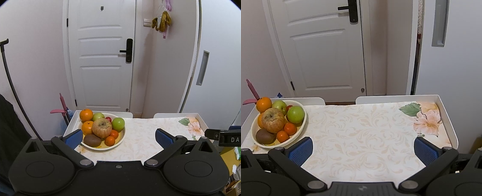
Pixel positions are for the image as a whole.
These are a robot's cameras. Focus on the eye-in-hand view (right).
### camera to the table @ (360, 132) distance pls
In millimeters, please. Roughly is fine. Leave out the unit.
449

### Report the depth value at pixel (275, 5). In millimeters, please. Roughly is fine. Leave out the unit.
1057

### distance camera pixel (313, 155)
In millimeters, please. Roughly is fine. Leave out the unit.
392

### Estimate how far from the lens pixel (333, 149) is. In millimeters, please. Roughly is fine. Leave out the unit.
406

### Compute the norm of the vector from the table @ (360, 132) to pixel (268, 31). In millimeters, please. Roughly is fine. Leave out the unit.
1317

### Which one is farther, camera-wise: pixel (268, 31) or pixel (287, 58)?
pixel (287, 58)

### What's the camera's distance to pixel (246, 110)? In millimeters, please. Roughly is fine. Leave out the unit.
956

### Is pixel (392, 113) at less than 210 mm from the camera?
No

